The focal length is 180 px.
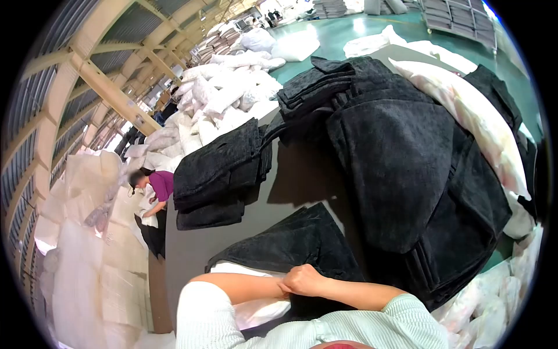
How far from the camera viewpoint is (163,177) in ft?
5.907

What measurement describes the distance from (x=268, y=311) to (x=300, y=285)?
14.0cm

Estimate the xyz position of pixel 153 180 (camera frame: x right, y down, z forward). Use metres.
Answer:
(-1.394, -0.023, 1.680)

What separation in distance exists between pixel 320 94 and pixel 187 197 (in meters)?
0.892

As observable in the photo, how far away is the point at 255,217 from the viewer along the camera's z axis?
80.8cm

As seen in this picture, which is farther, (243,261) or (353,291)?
(243,261)

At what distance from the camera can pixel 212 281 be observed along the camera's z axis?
0.306 m

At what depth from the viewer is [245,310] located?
0.380 metres

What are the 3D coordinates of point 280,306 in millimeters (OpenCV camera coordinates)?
(9, 328, 391)

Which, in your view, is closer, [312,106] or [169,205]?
[312,106]

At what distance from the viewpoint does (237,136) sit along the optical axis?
935 millimetres

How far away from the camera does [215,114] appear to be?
247.1 cm

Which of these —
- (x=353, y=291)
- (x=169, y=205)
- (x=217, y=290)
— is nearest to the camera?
(x=217, y=290)

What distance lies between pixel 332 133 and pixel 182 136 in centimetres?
338.3

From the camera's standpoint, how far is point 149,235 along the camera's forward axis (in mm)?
1621

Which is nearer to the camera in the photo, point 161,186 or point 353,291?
point 353,291

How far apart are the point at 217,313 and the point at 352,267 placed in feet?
1.315

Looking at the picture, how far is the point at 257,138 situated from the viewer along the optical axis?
2.921ft

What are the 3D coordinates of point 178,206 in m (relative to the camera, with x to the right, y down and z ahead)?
(-0.630, 0.156, 1.017)

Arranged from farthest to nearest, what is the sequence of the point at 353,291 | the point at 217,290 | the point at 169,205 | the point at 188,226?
the point at 169,205, the point at 188,226, the point at 353,291, the point at 217,290

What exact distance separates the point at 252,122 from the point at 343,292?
928mm

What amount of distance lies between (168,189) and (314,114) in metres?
1.958

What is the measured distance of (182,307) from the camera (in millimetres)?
209
